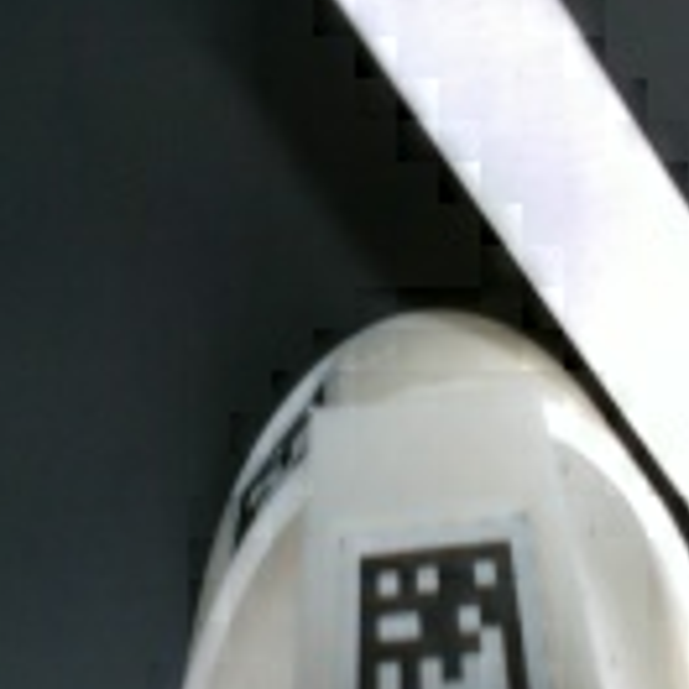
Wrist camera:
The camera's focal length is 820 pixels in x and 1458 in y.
Q: Taking depth into account, what's the distance between the surface at [180, 221] and the surface at [247, 331]?
A: Around 0.7 inches
Q: Is the surface at [180, 221] located more distant from the camera compared to the surface at [435, 13]?
A: Yep
Q: Camera-to-surface at [247, 331] range?
A: Around 6.2 inches
Q: Work out how far the surface at [122, 180] is from the camera's viewpoint.
A: Around 6.0 inches
Q: How far would I have to move to get from the surface at [665, 383] to the surface at [122, 180] in a straight line?
A: Around 3.8 inches
Q: Estimate depth: the surface at [305, 96].
A: Around 6.0 inches
Q: Report the depth value at the surface at [107, 649].
A: Around 6.5 inches
